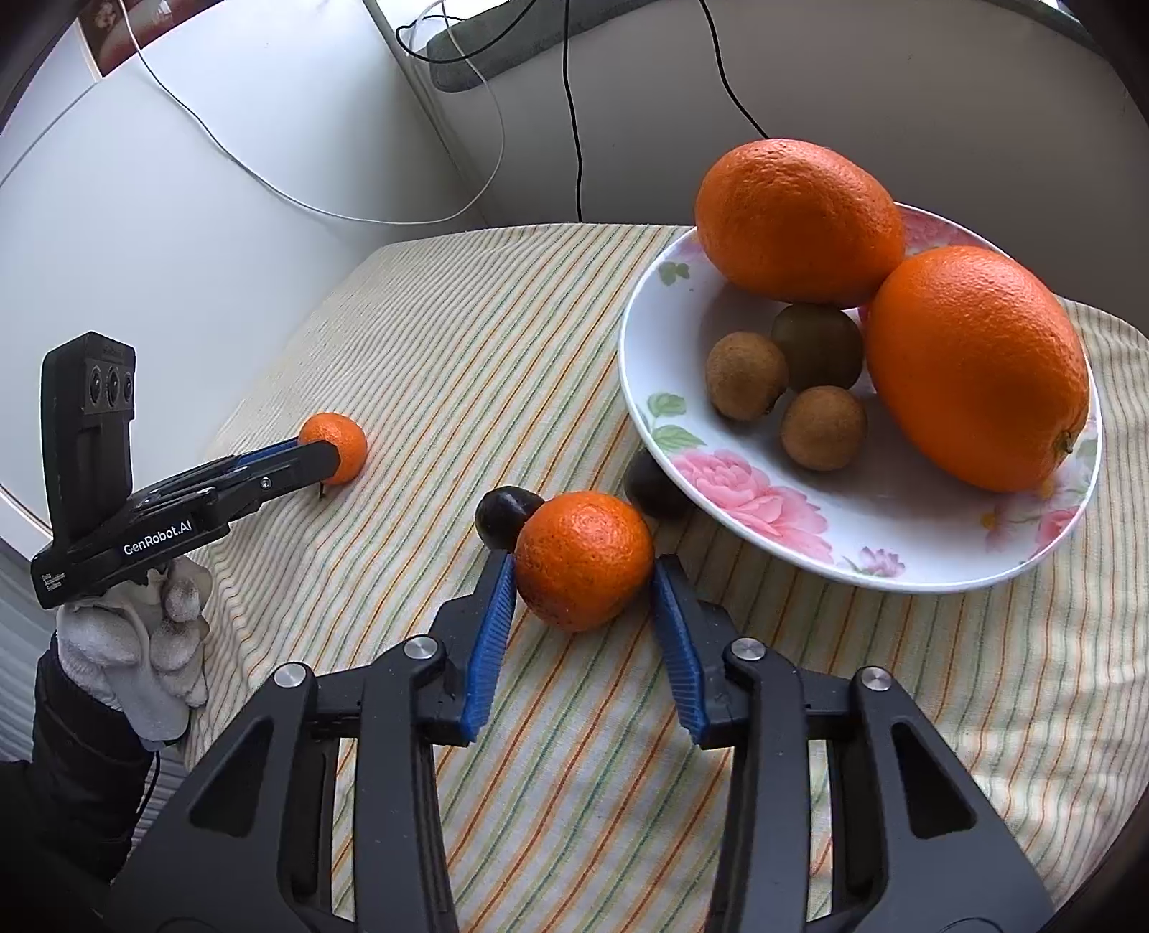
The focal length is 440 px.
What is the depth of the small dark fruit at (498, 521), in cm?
14.4
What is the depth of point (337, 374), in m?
0.27
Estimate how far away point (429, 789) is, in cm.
4.8
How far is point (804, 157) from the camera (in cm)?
9.4
